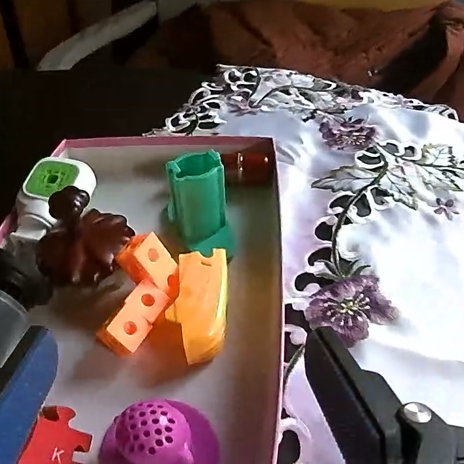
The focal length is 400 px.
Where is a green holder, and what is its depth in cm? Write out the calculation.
Pixel: (199, 203)
Edges: (167, 210), (226, 201)
Size in the image = √((226 - 167)² + (210 - 201)²) = 60 px
Real size ≈ 4.0 cm
Distance = focal length · real size / size in the image = 400 · 4.0 / 60 = 26.7 cm
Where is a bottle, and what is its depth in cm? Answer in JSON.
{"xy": [251, 162], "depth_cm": 30.1}
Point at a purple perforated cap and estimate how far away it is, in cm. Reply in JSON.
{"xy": [160, 447], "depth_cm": 13.9}
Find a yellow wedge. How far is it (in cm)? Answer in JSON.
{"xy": [205, 307], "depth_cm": 20.3}
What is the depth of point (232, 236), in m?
0.269
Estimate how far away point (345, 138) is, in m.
0.364
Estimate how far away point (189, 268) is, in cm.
22.7
